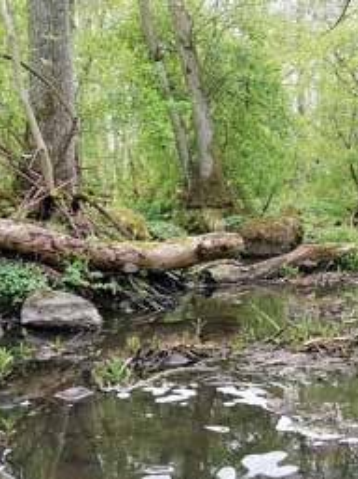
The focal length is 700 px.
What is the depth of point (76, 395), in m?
4.934
